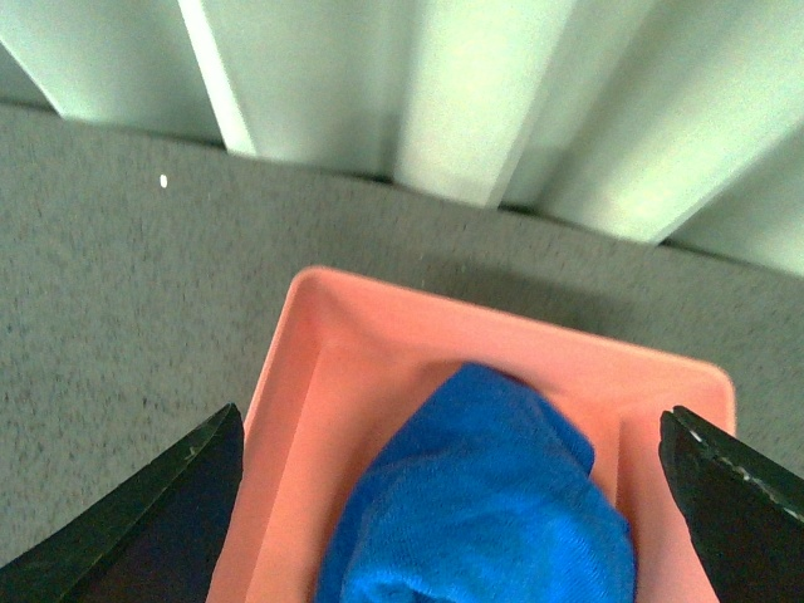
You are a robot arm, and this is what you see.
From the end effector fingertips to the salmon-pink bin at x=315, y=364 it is 25.8cm.
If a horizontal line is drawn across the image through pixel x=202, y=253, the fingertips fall below it.
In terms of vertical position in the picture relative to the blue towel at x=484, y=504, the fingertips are further up.
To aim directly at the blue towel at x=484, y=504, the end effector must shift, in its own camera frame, down.
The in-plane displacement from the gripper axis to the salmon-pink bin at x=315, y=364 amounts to 6.9cm left and 14.0cm down.
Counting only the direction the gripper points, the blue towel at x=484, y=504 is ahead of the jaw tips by 9.3cm.
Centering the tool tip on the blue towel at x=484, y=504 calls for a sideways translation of 3.3cm right.
